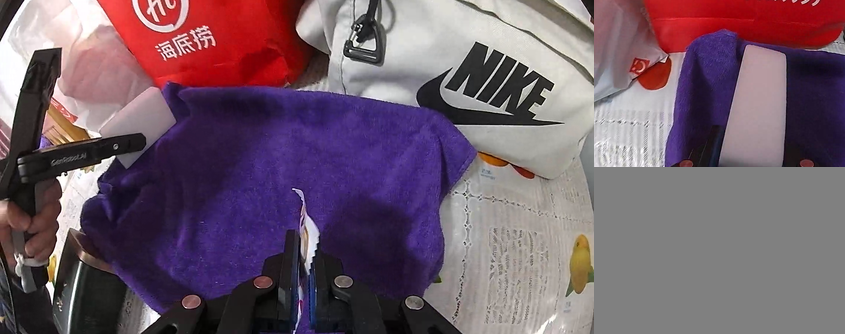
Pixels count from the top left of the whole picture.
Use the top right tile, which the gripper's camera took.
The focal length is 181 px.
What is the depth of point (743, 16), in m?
0.158
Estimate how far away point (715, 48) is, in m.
0.150
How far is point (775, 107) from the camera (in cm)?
9.3
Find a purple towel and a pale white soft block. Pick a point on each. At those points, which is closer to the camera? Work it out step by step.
Purple towel: at (836, 104), depth ~ 19.2 cm
Pale white soft block: at (757, 110), depth ~ 9.0 cm
Compare the depths: 9.0 < 19.2
Answer: pale white soft block
